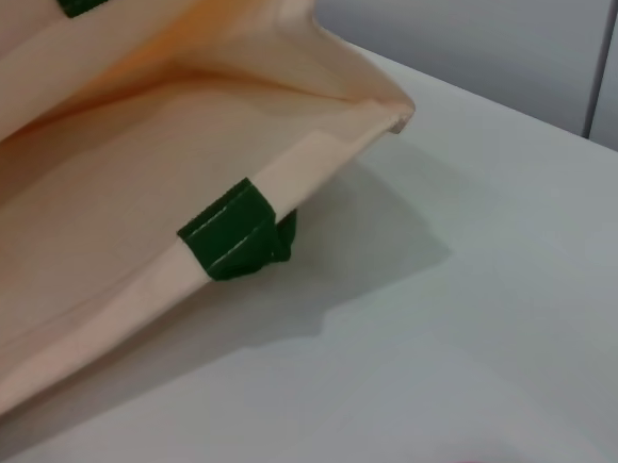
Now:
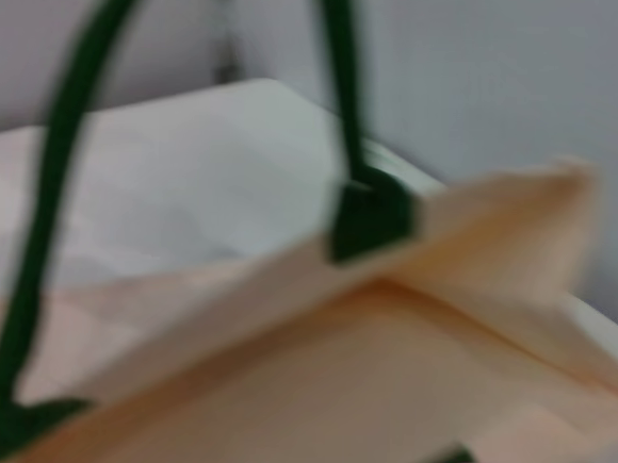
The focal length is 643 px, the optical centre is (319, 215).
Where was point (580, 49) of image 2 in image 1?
out of view
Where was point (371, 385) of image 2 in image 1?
[176, 166]
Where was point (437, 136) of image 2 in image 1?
out of view
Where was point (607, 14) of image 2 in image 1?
out of view
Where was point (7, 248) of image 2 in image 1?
out of view
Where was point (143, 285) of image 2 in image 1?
out of view
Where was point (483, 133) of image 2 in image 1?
out of view
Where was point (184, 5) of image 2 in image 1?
out of view
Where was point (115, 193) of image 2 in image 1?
out of view
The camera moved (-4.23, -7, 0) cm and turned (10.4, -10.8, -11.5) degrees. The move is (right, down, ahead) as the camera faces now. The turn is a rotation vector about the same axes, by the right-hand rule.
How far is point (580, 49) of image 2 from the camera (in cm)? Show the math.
Match in image 1: out of view, so can't triangulate
Depth: about 43.4 cm
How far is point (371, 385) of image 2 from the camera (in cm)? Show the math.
Match in image 1: (176, 166)
Lens distortion: small
With the camera's turn undone = (176, 166) rotated by (-10.4, 10.8, 11.5) degrees = (300, 267)
Disparity in y = 267 - 385 = -118 px
Pixels from centre = 267 - 215 = 52 px
Depth = (focal length * move down - pixels from centre * move ahead) / disparity = (643 * (-7) - 52 * 0) / (-118) = (-4501 - 0) / (-118) = -4501 / (-118) = 38.1 cm
